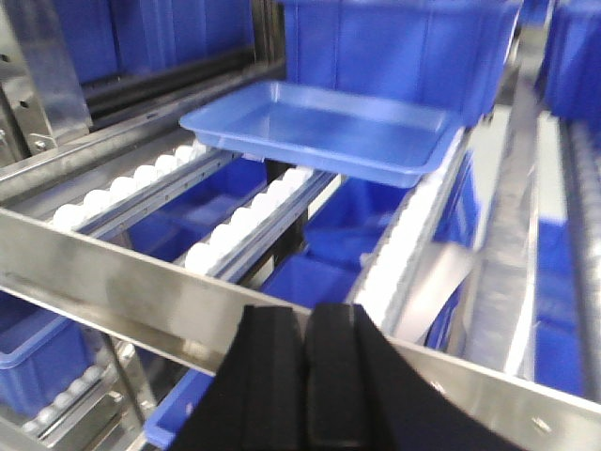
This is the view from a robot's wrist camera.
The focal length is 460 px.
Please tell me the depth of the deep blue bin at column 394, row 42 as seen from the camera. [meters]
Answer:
0.681 meters
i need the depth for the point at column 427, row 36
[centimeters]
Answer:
65.8 centimeters
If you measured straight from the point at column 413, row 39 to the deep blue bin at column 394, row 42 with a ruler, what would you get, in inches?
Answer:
1.1 inches
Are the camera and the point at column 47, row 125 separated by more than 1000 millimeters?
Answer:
No
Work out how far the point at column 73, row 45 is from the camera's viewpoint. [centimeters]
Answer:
76.9 centimeters
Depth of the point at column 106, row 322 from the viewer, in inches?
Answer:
16.3 inches
